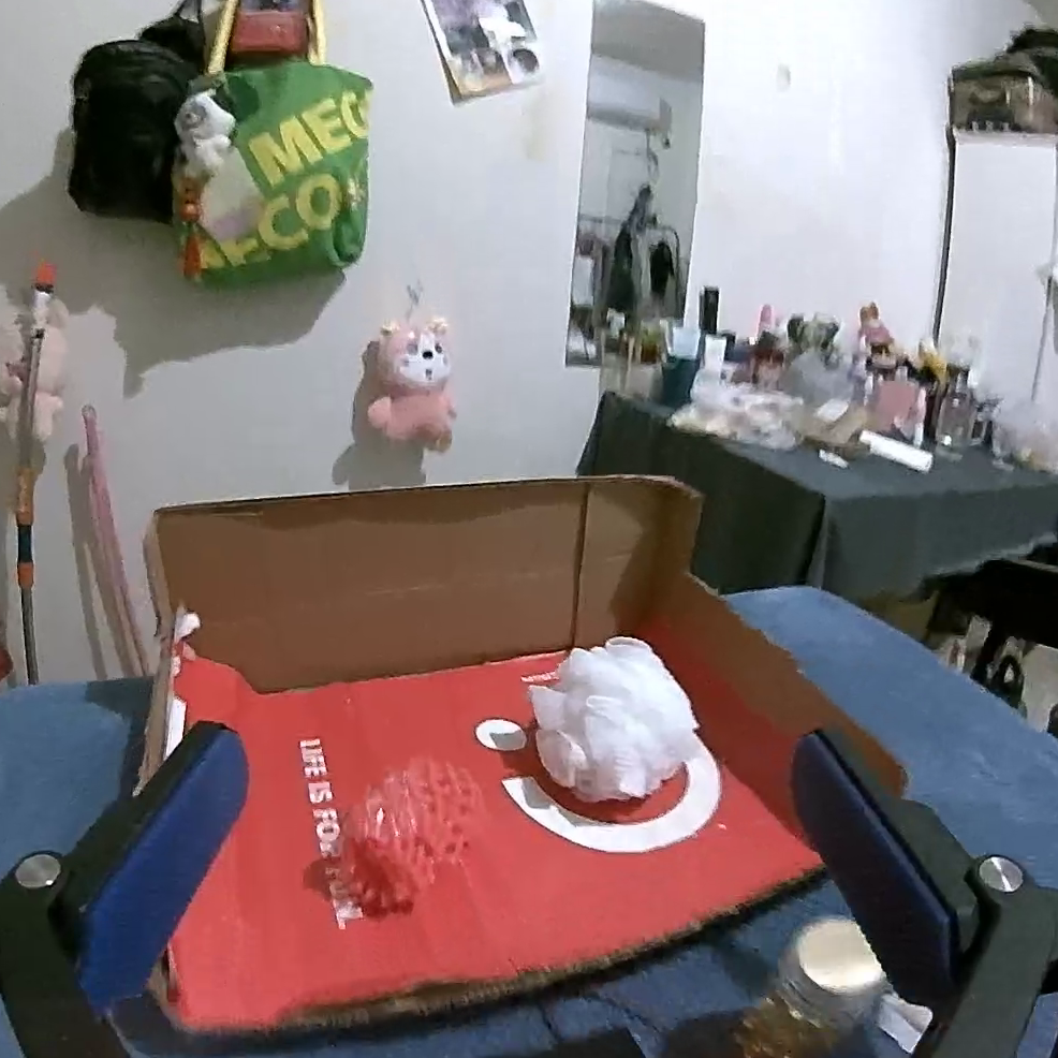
Tell me the width of the pink plush located at column 415, row 410 in the real world. I need it in cm. Leave out the unit.
13.1
Can you tell how far the cardboard box is from the camera? I need it in cm. Leave out the unit.
43.4
What's the depth of the pink plush located at column 415, row 410 in this frame? I need it in cm. Leave out the unit.
121.5
dist the cardboard box located at column 427, row 579 to the pink plush located at column 415, row 410? I need it in cm. Leave out the unit.
83.6
I need the length of the pink plush located at column 415, row 410. I need it in cm. Leave out the unit.
21.8
